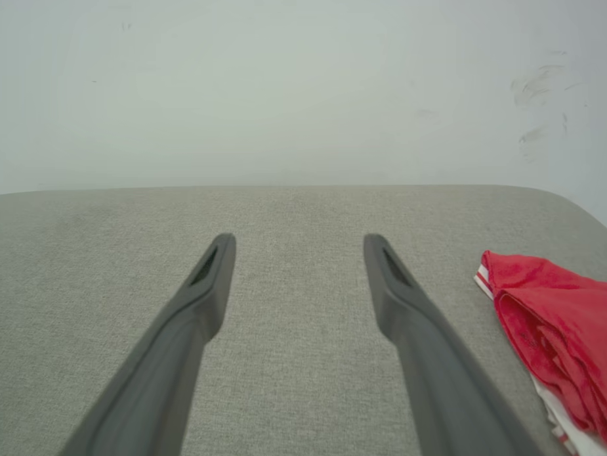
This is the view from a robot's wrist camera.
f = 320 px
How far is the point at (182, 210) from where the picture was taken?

Estimated at 46.4 centimeters.

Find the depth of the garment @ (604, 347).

The depth is 21.1 centimeters.

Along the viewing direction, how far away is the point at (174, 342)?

The point at (174, 342) sits about 6.9 centimeters away.

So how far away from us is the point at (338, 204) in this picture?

I'd say 45.8 centimeters.

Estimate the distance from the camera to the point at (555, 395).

It's 21.5 centimeters away.

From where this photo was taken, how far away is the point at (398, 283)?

8.5 centimeters, roughly.

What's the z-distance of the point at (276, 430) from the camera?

Approximately 21.5 centimeters.

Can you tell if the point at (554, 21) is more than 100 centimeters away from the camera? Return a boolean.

false

